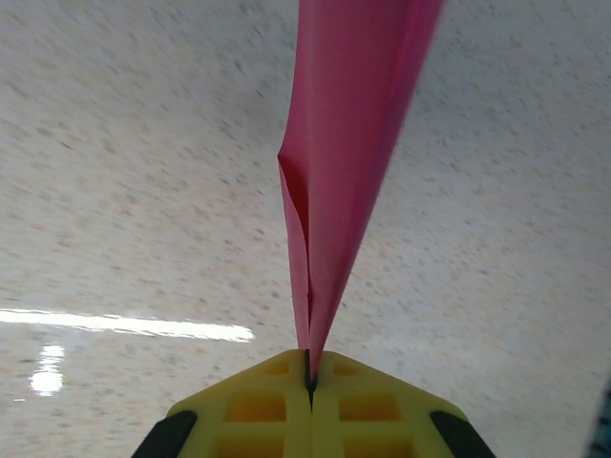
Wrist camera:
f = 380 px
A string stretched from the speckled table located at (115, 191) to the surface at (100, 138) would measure 0.029 meters.
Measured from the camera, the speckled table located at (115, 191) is 0.211 meters away.
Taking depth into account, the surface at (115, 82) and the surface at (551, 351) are 0.396 meters apart.
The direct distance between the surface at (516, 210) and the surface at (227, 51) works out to 0.241 meters.
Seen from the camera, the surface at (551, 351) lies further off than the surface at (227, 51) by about 0.116 meters.
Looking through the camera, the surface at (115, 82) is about 0.202 meters away.
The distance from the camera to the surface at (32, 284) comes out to 0.208 meters.
